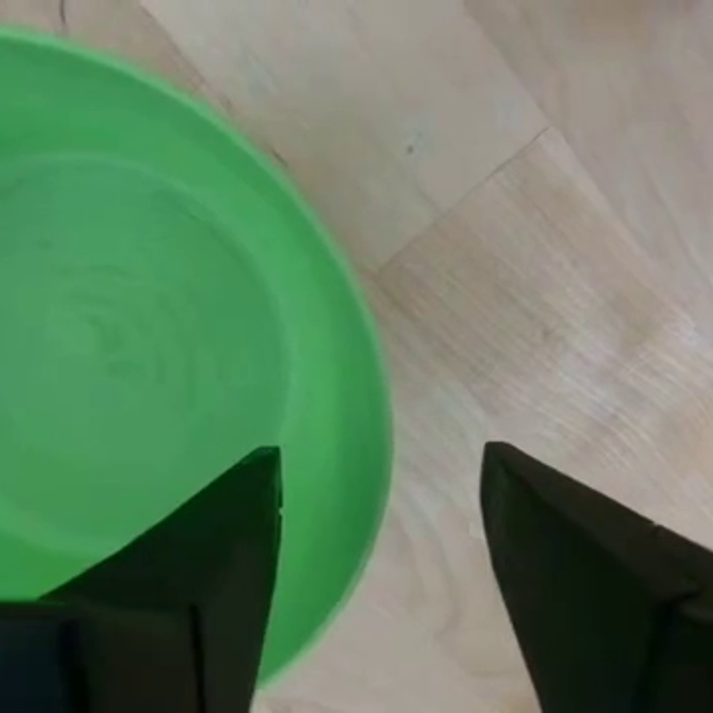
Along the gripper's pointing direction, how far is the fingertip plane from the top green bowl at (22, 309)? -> 1.3 in
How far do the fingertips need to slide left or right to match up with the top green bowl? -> 2.8 in left
